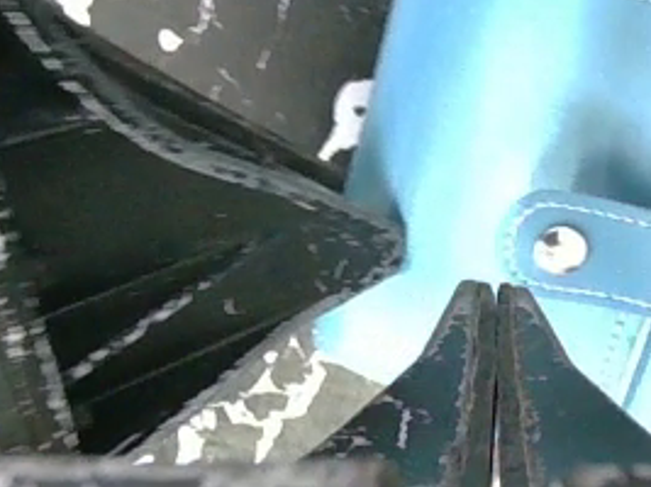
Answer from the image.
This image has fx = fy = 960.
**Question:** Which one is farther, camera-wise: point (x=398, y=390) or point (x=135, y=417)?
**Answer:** point (x=135, y=417)

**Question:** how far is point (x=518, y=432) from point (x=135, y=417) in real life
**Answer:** around 0.104 meters

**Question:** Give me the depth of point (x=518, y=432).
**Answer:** around 0.088 meters

